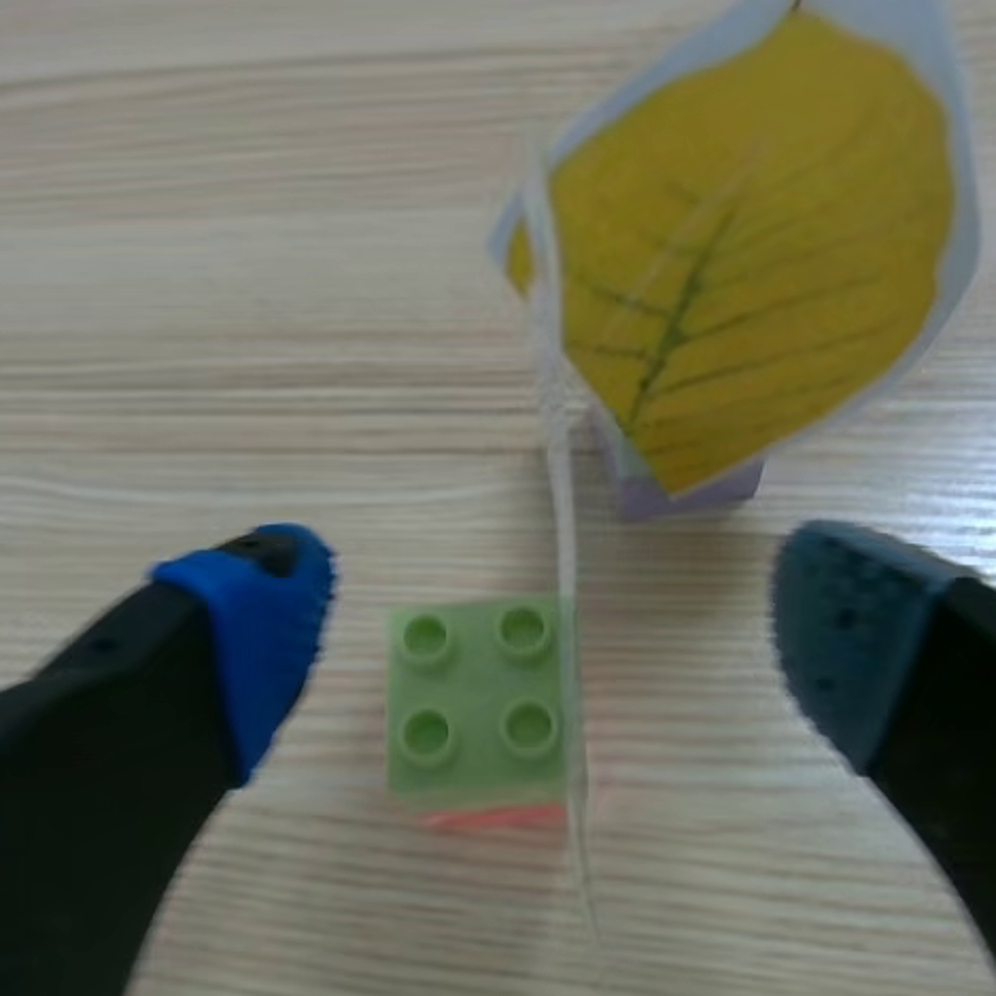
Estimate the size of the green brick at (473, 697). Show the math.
Actual span ≈ 3.2 cm
Edge pixels: (471, 603), (477, 807)
Apparent span = √((477 − 471)² + (807 − 603)²) = 204 px
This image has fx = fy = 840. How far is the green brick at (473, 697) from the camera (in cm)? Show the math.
Depth = focal length × actual span / apparent span = 840 × 3.2 / 204 = 13.2 cm
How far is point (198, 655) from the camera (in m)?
0.099
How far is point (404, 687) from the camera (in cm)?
13.4
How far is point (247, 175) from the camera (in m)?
0.270
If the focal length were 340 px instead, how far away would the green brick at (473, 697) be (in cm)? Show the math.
Depth = focal length × actual span / apparent span = 340 × 3.2 / 204 = 5.3 cm
